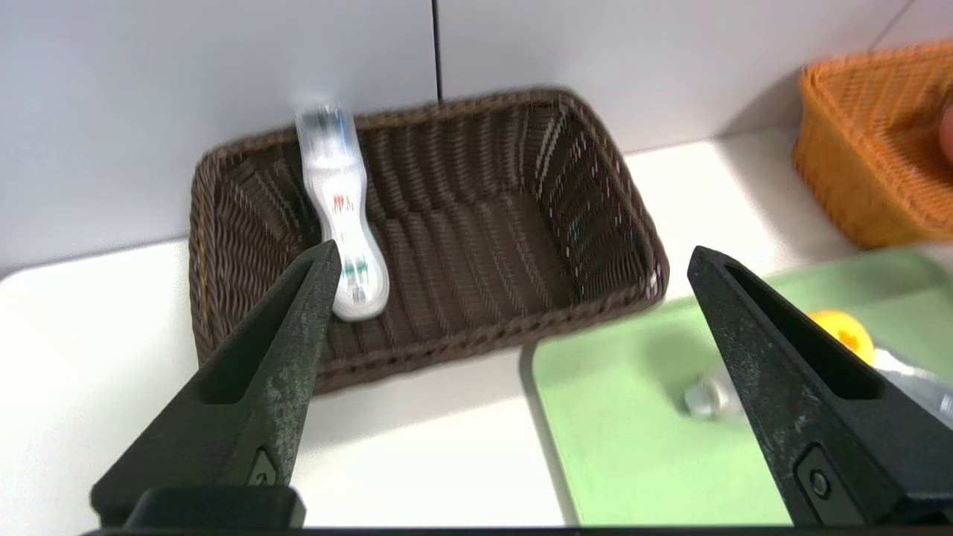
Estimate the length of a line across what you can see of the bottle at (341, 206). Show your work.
Real span ~ 15.4 cm
Opposite edges: (318, 106), (367, 319)
Span in the image = sqrt((367 - 318)**2 + (319 - 106)**2) = 219 px
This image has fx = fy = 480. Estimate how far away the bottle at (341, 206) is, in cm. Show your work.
Depth = focal length * real span / span in the image = 480 * 15.4 / 219 = 33.8 cm
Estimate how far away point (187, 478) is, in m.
0.06
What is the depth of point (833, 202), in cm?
43.9
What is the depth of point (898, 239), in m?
0.39
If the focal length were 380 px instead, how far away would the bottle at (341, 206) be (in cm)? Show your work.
Depth = focal length * real span / span in the image = 380 * 15.4 / 219 = 26.7 cm
